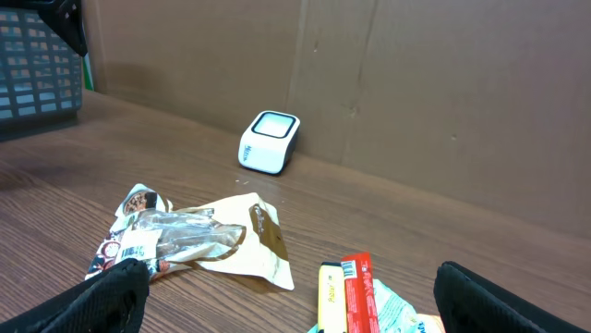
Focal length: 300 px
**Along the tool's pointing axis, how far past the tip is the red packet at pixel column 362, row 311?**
Around 4.6in

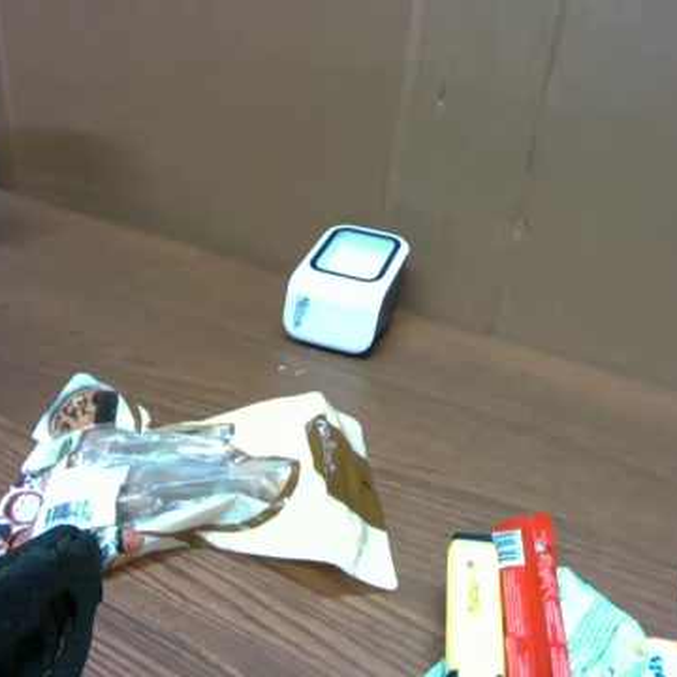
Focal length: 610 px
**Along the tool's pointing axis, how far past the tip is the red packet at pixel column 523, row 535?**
Around 7.2in

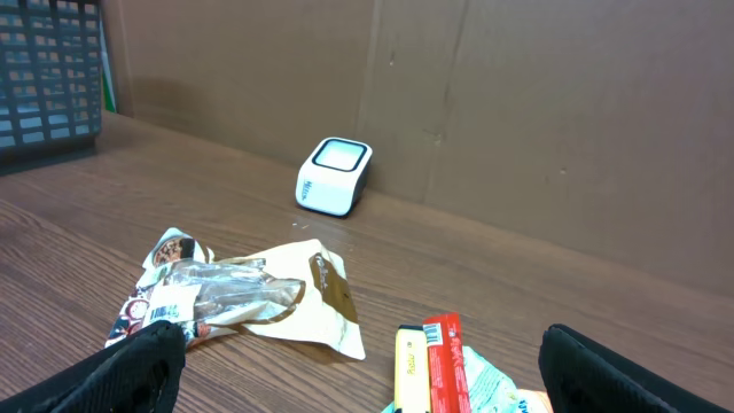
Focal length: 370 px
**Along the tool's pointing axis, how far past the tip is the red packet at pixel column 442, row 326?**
Around 7.2in

